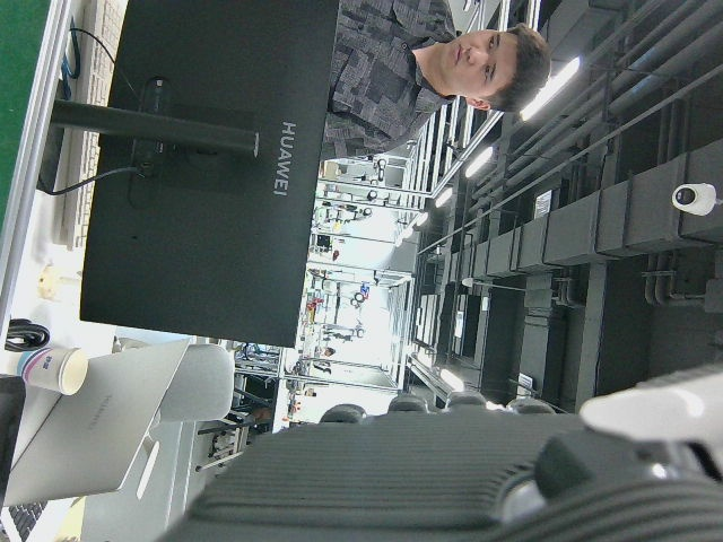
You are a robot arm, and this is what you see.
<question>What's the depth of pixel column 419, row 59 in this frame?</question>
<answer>121.4 centimetres</answer>
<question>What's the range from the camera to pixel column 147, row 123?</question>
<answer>67.3 centimetres</answer>
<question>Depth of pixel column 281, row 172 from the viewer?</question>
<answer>73.9 centimetres</answer>
